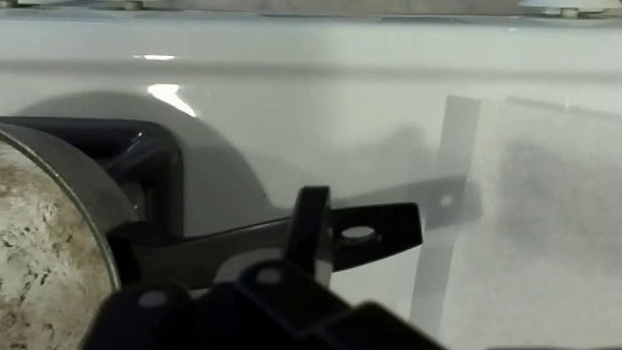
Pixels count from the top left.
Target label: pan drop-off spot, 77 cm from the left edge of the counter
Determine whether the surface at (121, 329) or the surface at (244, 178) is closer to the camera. The surface at (121, 329)
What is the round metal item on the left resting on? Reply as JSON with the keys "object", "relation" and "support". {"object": "pan", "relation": "on", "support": "black burner grate"}
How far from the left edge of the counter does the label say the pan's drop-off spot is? 77 cm
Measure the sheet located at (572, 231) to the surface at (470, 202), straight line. 4.7 centimeters
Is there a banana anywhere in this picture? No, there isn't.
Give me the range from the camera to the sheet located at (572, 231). 28.3 centimeters
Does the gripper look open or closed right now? The gripper looks closed around the dark handle.
